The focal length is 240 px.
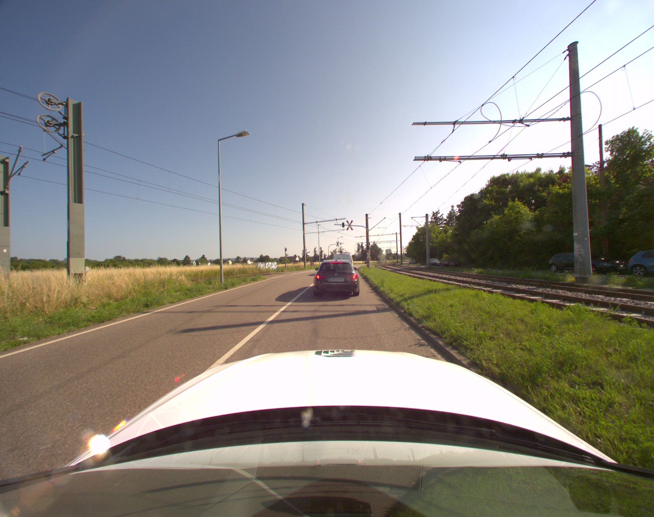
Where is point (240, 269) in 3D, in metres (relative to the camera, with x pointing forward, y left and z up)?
(26.39, 9.85, -1.33)

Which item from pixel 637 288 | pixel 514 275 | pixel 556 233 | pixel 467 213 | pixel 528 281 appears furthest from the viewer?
pixel 467 213

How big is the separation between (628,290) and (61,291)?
721 inches

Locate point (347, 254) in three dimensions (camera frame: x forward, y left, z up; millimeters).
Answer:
(22492, -1480, 263)

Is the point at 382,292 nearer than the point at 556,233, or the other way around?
the point at 382,292

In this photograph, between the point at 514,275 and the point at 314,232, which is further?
the point at 314,232

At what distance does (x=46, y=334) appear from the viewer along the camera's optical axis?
5.00m

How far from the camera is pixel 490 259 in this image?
97.0 feet

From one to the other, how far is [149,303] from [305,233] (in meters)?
32.6

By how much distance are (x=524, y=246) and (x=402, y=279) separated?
60.2 feet

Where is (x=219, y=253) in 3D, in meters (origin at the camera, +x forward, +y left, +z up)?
(13.51, 6.18, 0.19)

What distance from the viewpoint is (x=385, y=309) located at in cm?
731

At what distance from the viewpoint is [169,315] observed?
6.81 meters

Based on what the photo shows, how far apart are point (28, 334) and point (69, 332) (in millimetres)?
578

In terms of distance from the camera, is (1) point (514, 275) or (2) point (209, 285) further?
(1) point (514, 275)

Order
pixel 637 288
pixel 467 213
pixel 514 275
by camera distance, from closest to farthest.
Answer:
pixel 637 288
pixel 514 275
pixel 467 213

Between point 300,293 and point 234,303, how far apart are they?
2788mm

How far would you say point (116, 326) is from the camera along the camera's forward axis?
5755 mm

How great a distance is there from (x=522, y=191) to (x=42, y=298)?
41.2m

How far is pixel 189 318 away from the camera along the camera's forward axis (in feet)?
21.1

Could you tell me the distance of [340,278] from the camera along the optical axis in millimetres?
9157

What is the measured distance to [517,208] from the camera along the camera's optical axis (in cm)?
2567

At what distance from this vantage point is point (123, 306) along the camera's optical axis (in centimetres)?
753
